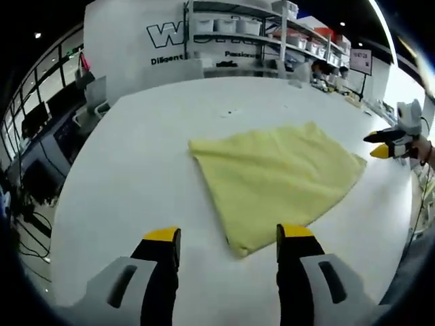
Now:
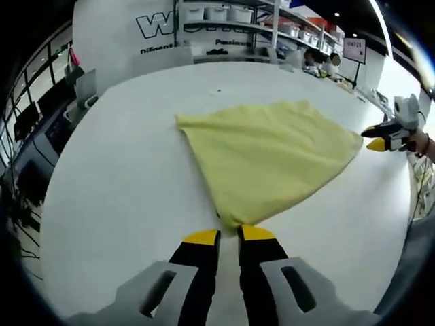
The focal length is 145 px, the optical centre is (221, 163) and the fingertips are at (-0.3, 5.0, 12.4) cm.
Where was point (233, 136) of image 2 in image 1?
[244, 165]
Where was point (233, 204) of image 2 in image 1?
[241, 233]
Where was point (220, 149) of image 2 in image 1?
[232, 180]
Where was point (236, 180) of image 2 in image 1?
[245, 212]
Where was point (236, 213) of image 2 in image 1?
[243, 241]
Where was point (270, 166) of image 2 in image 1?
[277, 198]
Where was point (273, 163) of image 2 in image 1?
[280, 195]
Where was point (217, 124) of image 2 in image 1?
[229, 154]
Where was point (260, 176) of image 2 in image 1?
[268, 208]
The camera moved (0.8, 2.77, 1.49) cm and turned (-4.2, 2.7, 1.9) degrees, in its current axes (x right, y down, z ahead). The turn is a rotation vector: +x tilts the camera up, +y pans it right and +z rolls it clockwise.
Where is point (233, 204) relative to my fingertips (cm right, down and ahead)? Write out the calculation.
Match in image 1: (241, 233)
Lens distortion: too large to triangulate
Depth by eye ≈ 13.9 cm
Right of the camera ≈ 1.2 cm
Down from the camera ≈ 4.1 cm
Offset = (right, down, depth) − fingertips = (1.2, 4.1, 13.9) − (-0.3, 5.0, 12.4) = (1.5, -0.9, 1.5) cm
Between the fingers? maybe
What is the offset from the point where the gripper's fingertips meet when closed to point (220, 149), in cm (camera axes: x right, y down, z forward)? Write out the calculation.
Match in image 1: (232, 180)
Lens distortion: small
Corrected for the turn = (232, 180) rotated by (4.2, -2.7, -1.9) degrees = (225, 169)
Disparity in y = 169 − 149 = 20 px
Pixels from centre = 169 − 163 = 6 px
Depth = (focal length × move down − pixels from centre × move ahead) / disparity = (145 × 2.77 − 6 × 1.49) / 20 = (401.65 − 8.94) / 20 = 392.71 / 20 = 19.6 cm
Right of the camera = (x − centre x) × depth / focal length = (220 − 221) × 19.6 / 145 = -0.1 cm
Down from the camera = (y − centre y) × depth / focal length = (149 − 163) × 19.6 / 145 = -1.9 cm
Offset = (right, down, depth) − fingertips = (-0.1, -1.9, 19.6) − (-0.3, 5.0, 12.4) = (0.2, -6.9, 7.2) cm
Between the fingers? no
